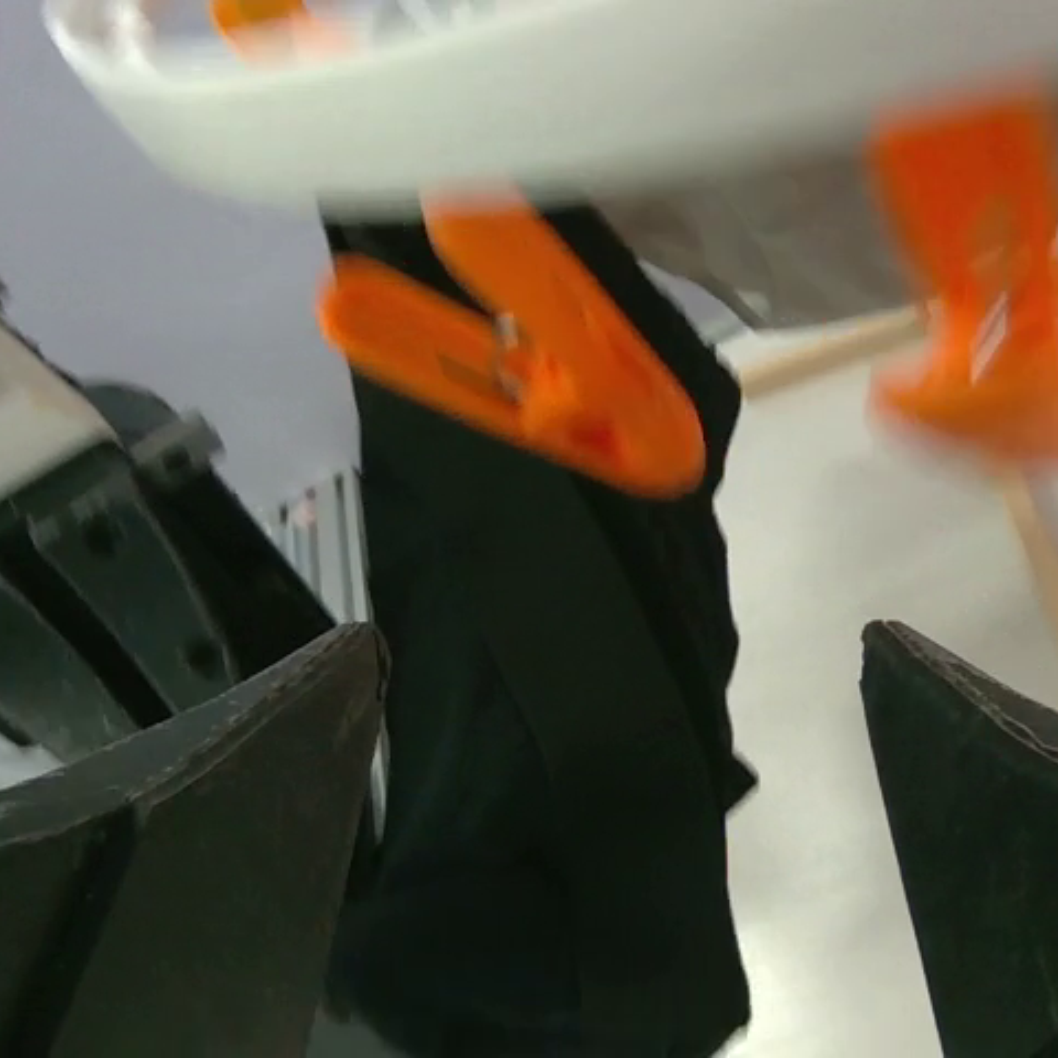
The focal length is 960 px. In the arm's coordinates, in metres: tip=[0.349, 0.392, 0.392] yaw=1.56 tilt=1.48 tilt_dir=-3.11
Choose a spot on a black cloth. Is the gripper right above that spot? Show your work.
Black cloth: at (538, 935)
Where the gripper would land: (941, 982)
Offset right in the picture ≈ -0.053 m
Offset up in the picture ≈ -0.028 m (measured in the arm's xy plane; from this camera angle, the point appears above the landing spot)
Picture right, in the arm's axes = (cos(yaw), sin(yaw)) = (cos(1.56), sin(1.56)) = (0.011, 1.000)
Picture up, in the arm's axes = (-sin(yaw), cos(yaw)) = (-1.000, 0.011)
Move = offset right · picture right + offset up · picture up = -0.053 · (0.011, 1.000) + (-0.028) · (-1.000, 0.011) = (0.027, -0.053) m
Target = tip + move = (0.349, 0.392) + (0.027, -0.053) = (0.376, 0.339) m
Length of the move = √(0.027² + (-0.053)²) = 0.059 m
Lined up (within 0.02 m)? 0.059 ≥ 0.02, so no
